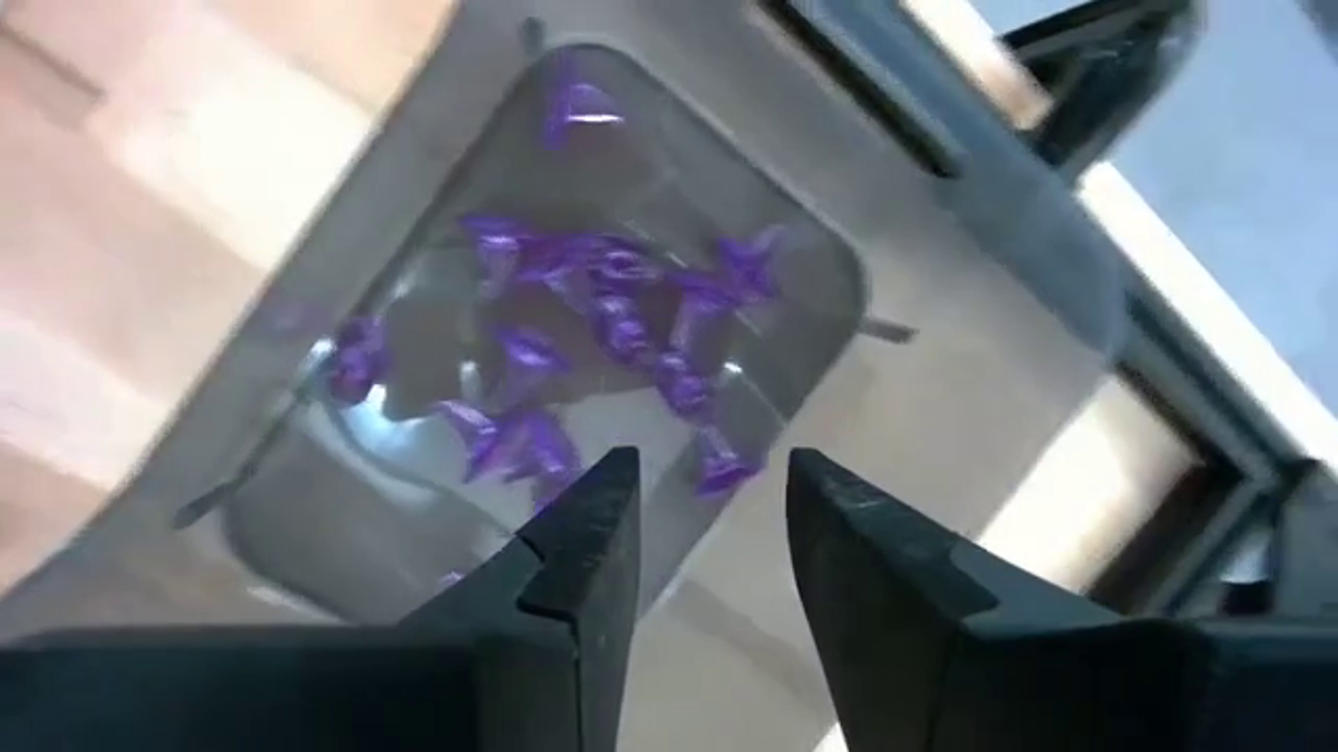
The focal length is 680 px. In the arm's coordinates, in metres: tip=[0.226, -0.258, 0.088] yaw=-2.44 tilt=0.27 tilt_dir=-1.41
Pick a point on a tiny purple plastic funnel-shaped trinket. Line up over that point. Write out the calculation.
Tiny purple plastic funnel-shaped trinket: at (726, 468)
Where the gripper would land: (659, 401)
Offset right in the picture ≈ 0.019 m
Offset up in the picture ≈ -0.020 m
Picture right, in the arm's axes = (cos(yaw), sin(yaw)) = (cos(-2.44), sin(-2.44)) = (-0.764, -0.645)
Picture up, in the arm's axes = (-sin(yaw), cos(yaw)) = (0.645, -0.764)
Move = offset right × picture right + offset up × picture up = 0.019 × (-0.764, -0.645) + (-0.020) × (0.645, -0.764) = (-0.027, 0.003) m
Target = tip + move = (0.226, -0.258) + (-0.027, 0.003) = (0.199, -0.255) m
Distance to move = √((-0.027)² + 0.003²) = 0.027 m
Lined up already (within 0.02 m)? 0.027 ≥ 0.02, so no
